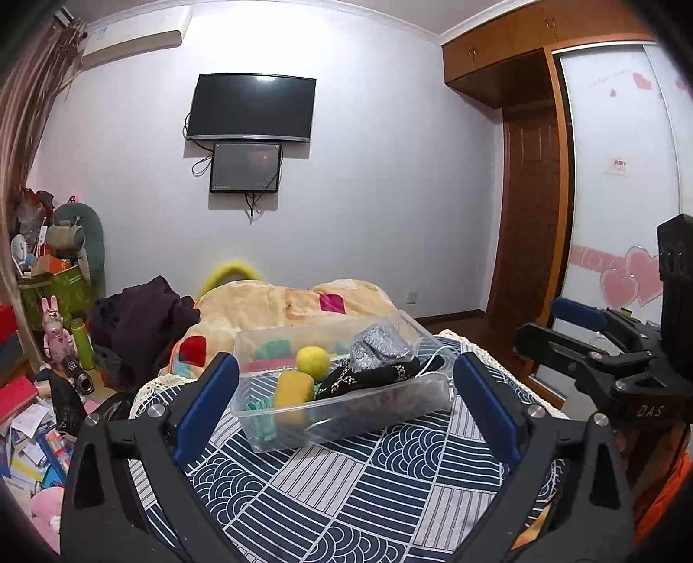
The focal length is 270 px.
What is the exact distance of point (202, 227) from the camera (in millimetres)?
1383

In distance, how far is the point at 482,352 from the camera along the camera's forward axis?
41.7 cm

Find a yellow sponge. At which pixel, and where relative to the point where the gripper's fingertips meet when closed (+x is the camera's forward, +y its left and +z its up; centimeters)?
(295, 392), offset (12.3, 5.3, -8.1)

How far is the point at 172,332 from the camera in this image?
608mm

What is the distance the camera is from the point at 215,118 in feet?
3.86

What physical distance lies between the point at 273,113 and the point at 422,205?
123.2cm

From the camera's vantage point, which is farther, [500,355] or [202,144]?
[500,355]

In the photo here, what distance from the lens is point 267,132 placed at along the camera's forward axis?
131.2cm

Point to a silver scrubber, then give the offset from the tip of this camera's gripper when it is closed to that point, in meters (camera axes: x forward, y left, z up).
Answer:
[378,347], offset (0.147, -0.034, -0.038)

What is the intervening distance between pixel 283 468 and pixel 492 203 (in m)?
2.57

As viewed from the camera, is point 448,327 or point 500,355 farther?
point 448,327

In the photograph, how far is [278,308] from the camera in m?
0.80

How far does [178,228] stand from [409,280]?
5.423ft

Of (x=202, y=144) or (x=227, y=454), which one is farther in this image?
(x=202, y=144)

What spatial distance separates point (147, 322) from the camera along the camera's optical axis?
1.796 ft

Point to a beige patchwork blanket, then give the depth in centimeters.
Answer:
(286, 308), 81.2 centimeters

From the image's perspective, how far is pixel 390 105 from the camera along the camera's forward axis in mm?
1581

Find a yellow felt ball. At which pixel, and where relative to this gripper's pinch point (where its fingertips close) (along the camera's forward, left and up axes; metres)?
[313, 358], offset (0.196, 0.043, -0.065)

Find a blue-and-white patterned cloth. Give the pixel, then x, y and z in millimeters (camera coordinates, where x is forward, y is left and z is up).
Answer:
(347, 490), at (199, 0, -203)

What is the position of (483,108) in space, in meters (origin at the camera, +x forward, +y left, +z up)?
(1.864, -1.270, 1.608)

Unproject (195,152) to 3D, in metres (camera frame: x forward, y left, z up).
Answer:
(1.245, 0.887, 0.749)

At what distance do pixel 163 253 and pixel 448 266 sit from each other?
211.2cm

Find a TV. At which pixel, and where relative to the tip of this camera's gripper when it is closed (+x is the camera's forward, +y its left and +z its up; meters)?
(251,108), offset (1.105, 0.549, 1.023)
